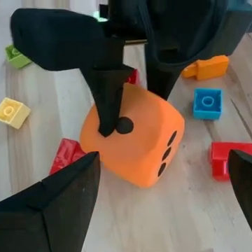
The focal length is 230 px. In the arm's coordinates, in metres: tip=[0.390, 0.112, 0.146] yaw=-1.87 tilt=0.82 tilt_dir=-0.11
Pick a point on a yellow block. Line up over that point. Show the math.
Yellow block: at (10, 110)
Where the gripper would land: (185, 202)
Gap right in the image ≈ -0.225 m
Gap up in the image ≈ 0.117 m
Image right, in the arm's axes = (cos(yaw), sin(yaw)) = (cos(-1.87), sin(-1.87)) = (-0.295, -0.956)
Image up, in the arm's axes = (-sin(yaw), cos(yaw)) = (0.956, -0.295)
Move = gap right × image right + gap up × image up = -0.225 × (-0.295, -0.956) + 0.117 × (0.956, -0.295) = (0.178, 0.181) m
Goal = tip + move = (0.390, 0.112) + (0.178, 0.181) = (0.568, 0.293) m
Length of the move = √(0.178² + 0.181²) = 0.254 m
Lined up before the move (within 0.02 m)? 0.254 ≥ 0.02, so no
